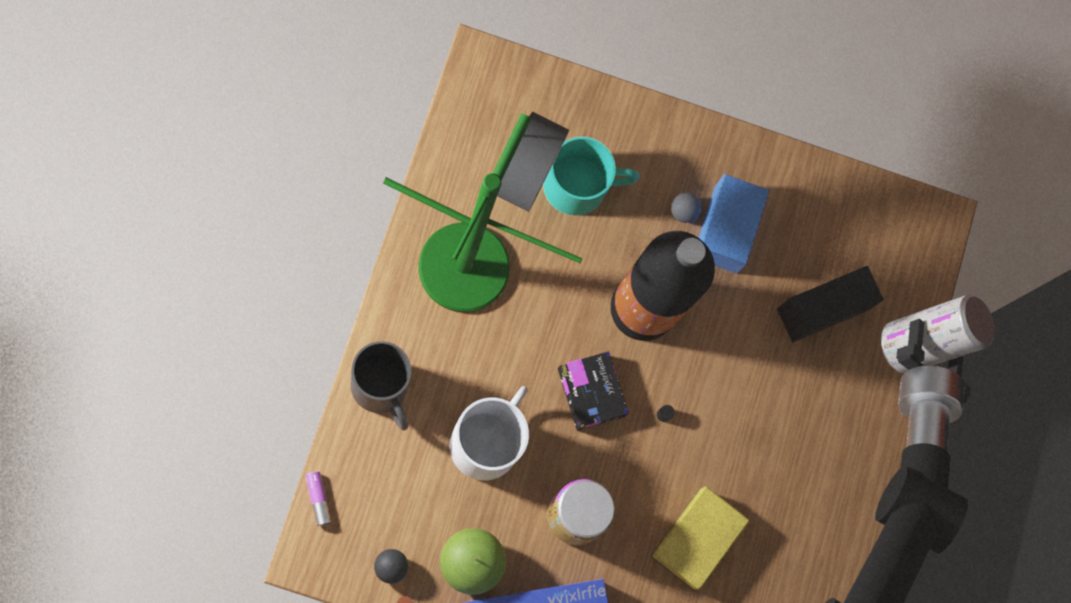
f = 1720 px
how far away is the battery at x=318, y=498 from the camera in this shot
Answer in a sentence.
Answer:
The depth is 2.13 m.
How far does the block at x=830, y=303 lie from the point of view of this shot? Answer in a sentence.
Answer:
The depth is 2.21 m.
The bottle at x=662, y=285 — depth? Answer in a sentence.
Answer:
Its depth is about 2.00 m.
